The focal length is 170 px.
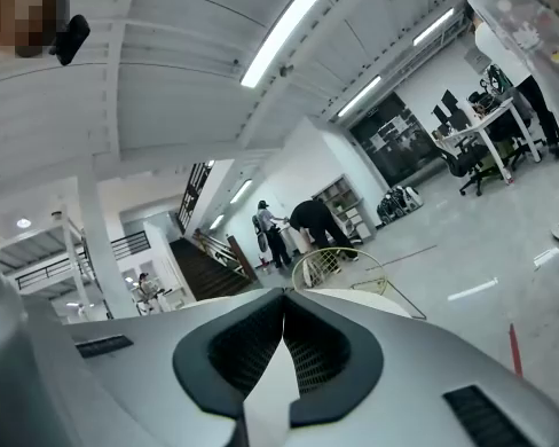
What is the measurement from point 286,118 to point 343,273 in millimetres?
2828

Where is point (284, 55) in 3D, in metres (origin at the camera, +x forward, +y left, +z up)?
(1.542, -0.042, 2.032)

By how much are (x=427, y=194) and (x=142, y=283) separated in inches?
271.86

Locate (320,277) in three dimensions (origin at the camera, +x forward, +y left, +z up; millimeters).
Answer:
(2413, -570, -782)

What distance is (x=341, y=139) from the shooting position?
3.674 metres

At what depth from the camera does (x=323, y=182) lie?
126.78 inches

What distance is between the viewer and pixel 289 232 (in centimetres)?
401.4

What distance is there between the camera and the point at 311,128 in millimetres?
3033

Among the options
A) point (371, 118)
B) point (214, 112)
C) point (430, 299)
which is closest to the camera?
point (430, 299)

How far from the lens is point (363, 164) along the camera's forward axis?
3785 millimetres

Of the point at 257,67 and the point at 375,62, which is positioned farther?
the point at 375,62

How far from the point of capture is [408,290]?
1.115m

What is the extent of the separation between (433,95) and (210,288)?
7.202m

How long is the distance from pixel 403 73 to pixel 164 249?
693.7cm

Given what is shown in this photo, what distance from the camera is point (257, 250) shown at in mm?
5226

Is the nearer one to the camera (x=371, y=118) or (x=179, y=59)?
(x=179, y=59)

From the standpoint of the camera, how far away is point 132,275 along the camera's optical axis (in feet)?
16.325
